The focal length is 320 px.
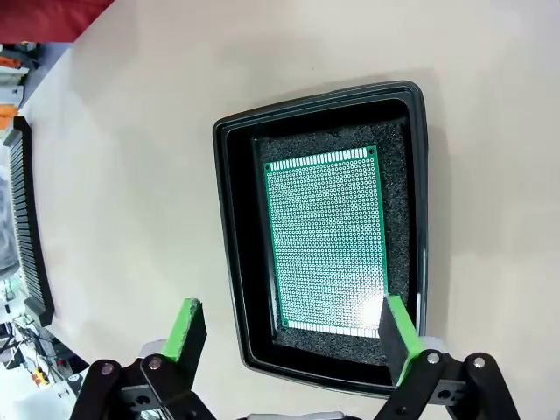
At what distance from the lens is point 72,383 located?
0.67 metres

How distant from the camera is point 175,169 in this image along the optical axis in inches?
11.09

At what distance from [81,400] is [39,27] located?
53.3cm

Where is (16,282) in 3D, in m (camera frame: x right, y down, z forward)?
(-1.700, 0.419, 1.470)

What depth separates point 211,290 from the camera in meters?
0.28

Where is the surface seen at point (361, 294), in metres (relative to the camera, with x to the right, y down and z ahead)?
(0.051, 0.049, 0.191)

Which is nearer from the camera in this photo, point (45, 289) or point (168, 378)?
point (168, 378)

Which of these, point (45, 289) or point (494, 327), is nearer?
point (494, 327)

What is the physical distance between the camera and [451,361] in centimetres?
8.7

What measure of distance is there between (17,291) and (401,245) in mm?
2173

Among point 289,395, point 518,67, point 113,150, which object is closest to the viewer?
point 518,67

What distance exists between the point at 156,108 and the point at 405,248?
10.32 inches

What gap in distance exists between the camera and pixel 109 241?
36.8 cm

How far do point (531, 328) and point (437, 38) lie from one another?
191mm

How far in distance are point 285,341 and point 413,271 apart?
0.11m

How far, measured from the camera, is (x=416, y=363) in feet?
0.28

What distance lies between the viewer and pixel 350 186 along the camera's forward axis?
0.612 feet

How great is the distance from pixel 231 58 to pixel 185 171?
0.355 ft

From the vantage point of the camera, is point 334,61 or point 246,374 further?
point 246,374

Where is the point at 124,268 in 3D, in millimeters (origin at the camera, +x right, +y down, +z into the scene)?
(-196, 64, 357)

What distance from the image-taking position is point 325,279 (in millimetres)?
202

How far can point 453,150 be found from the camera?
6.39 inches

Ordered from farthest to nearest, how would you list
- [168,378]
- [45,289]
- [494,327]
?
[45,289] → [494,327] → [168,378]
